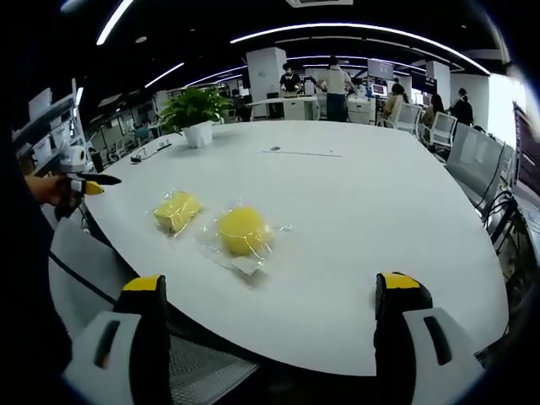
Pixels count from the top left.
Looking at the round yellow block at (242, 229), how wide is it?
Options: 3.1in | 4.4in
3.1in
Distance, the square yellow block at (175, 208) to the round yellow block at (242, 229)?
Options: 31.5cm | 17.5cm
17.5cm
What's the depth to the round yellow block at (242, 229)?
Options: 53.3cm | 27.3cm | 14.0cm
27.3cm
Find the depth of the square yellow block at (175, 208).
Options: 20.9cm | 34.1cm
34.1cm
